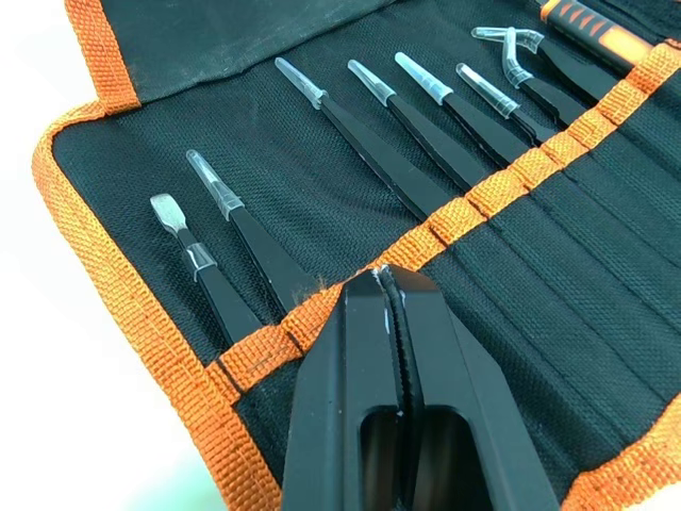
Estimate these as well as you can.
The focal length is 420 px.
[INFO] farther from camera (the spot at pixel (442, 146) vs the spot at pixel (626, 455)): The spot at pixel (442, 146).
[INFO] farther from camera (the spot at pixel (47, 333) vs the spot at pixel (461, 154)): The spot at pixel (461, 154).
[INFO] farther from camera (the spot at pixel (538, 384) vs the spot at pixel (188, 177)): The spot at pixel (188, 177).
